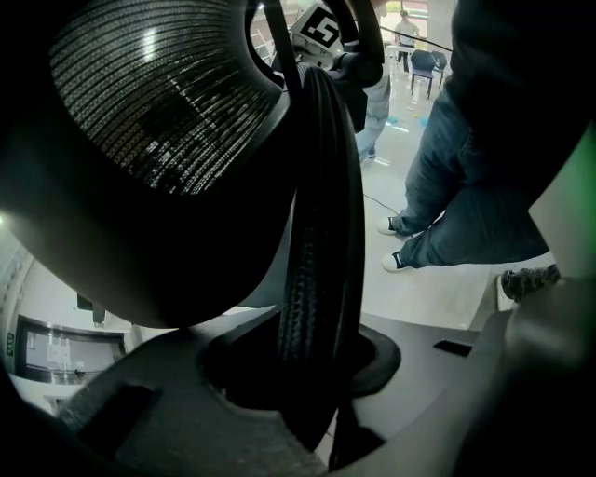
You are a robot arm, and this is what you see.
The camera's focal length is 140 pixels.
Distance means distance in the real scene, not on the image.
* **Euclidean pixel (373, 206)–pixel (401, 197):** 28.0 cm
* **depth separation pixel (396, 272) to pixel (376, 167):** 36.3 cm
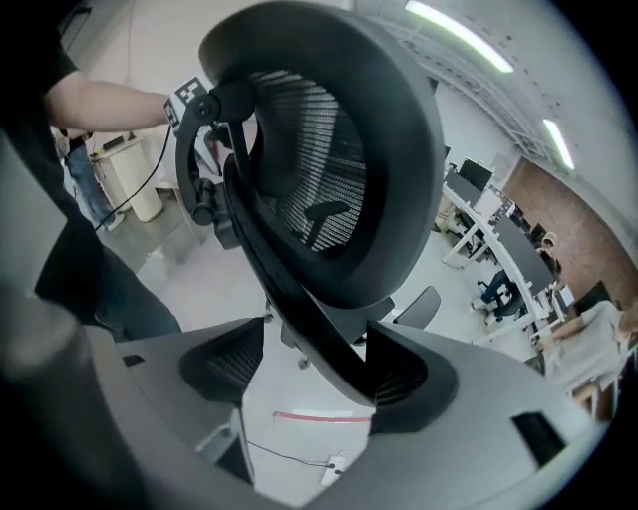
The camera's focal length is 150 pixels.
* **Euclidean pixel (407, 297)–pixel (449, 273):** 95.0 cm
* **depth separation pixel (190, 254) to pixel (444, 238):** 100.6 cm
